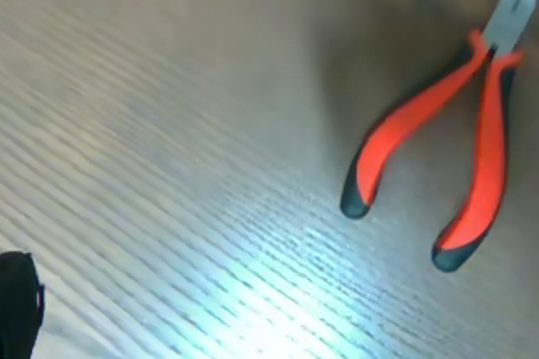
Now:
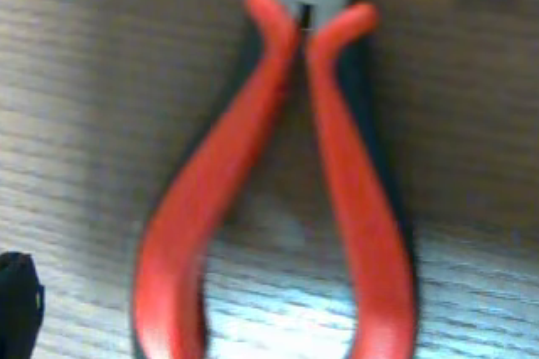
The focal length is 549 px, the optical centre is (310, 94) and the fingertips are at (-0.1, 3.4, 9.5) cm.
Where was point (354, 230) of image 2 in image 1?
[484, 158]
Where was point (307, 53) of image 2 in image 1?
[489, 66]
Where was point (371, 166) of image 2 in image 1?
[503, 126]
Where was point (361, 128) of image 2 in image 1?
[502, 110]
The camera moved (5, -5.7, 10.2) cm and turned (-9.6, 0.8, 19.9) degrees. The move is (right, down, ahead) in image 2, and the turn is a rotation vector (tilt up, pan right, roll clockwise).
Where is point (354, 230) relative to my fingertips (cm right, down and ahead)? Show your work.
Match in image 1: (484, 158)
Lens distortion: small
Without the rotation = (484, 158) rotated by (9.6, -0.8, -19.9) degrees = (472, 6)
Shift in y = 6 - 230 = -224 px
Pixels from centre = 6 - 94 = -88 px
Depth = (focal length * move down - pixels from centre * move ahead) / shift = (549 * (-5.7) - (-88) * 10.2) / (-224) = (-3129.3 - (-897.6)) / (-224) = -2231.7 / (-224) = 10.0 cm
Right of the camera = (x - centre x) * depth / focal length = (354 - 310) * 10.0 / 549 = 0.8 cm
Down from the camera = (y - centre y) * depth / focal length = (230 - 94) * 10.0 / 549 = 2.5 cm
Offset = (right, down, depth) - fingertips = (0.8, 2.5, 10.0) - (-0.1, 3.4, 9.5) = (0.9, -0.9, 0.5) cm
Is that point where the fingertips would close? maybe
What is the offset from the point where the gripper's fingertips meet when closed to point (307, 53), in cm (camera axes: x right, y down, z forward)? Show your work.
Match in image 1: (489, 66)
Lens distortion: small
Without the rotation = (489, 66) rotated by (9.6, -0.8, -19.9) degrees = (449, -86)
Shift in x = 449 - 307 = 142 px
Pixels from centre = 449 - 310 = 139 px
Depth = (focal length * move right - pixels from centre * move ahead) / shift = (549 * 5 - 139 * 10.2) / 142 = (2745 - 1417.8) / 142 = 1327.2 / 142 = 9.3 cm
Right of the camera = (x - centre x) * depth / focal length = (307 - 310) * 9.3 / 549 = -0.1 cm
Down from the camera = (y - centre y) * depth / focal length = (53 - 94) * 9.3 / 549 = -0.7 cm
Offset = (right, down, depth) - fingertips = (-0.1, -0.7, 9.3) - (-0.1, 3.4, 9.5) = (0.0, -4.1, -0.2) cm
Is that point where the fingertips would close? no
